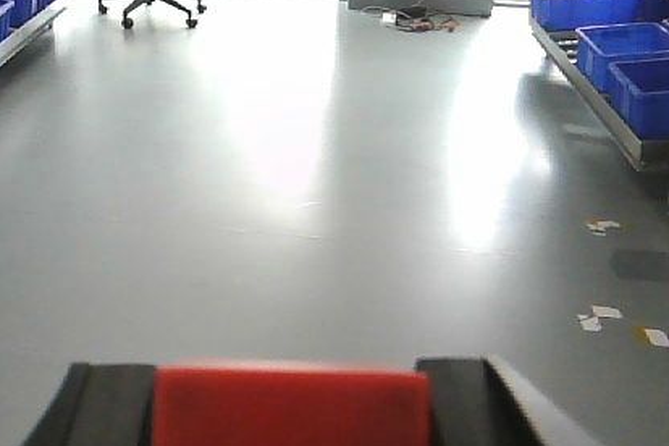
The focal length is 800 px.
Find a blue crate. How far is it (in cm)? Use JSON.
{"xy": [647, 36], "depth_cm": 316.2}
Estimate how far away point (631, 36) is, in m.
3.181
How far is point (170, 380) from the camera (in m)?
0.095
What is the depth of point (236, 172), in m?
2.713
